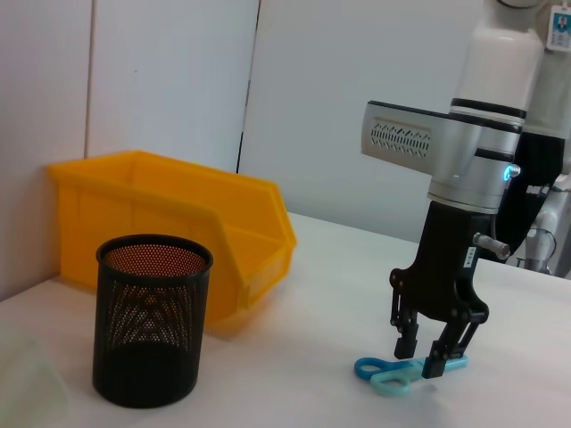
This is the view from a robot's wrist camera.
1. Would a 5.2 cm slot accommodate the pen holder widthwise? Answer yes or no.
no
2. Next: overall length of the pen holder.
around 12.9 cm
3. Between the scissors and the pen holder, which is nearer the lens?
The pen holder, it seems.
